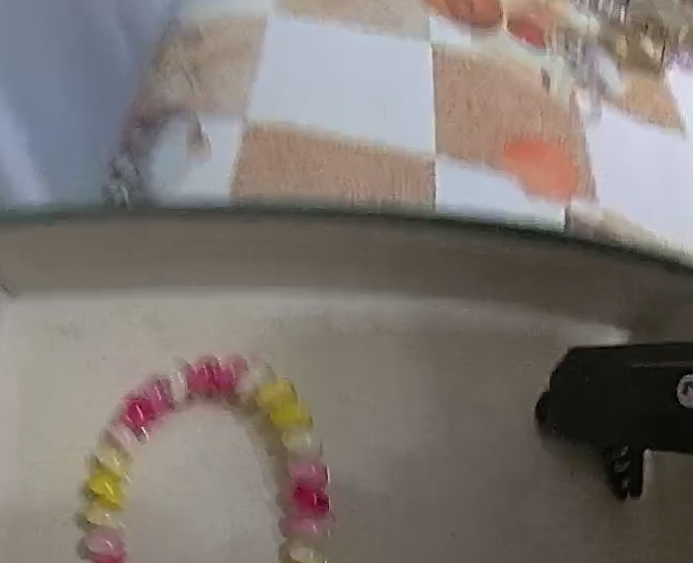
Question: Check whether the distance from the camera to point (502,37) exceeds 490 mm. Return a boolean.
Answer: false

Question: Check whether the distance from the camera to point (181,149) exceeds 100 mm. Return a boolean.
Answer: true

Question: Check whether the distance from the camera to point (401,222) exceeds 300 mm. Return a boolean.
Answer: false

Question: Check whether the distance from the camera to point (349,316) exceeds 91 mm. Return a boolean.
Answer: true

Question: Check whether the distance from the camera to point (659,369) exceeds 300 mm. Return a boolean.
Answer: false

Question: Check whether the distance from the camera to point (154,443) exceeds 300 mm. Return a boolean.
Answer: false

